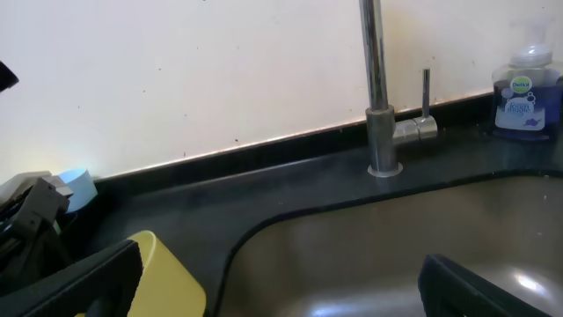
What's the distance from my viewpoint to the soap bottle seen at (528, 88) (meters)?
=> 0.419m
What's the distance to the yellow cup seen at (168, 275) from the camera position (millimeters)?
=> 228mm
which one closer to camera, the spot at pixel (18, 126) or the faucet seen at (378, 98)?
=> the faucet seen at (378, 98)
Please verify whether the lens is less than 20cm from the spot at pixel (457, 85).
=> no
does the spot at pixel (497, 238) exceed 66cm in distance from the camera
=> no
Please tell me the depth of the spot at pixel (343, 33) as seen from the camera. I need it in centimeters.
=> 45.1cm
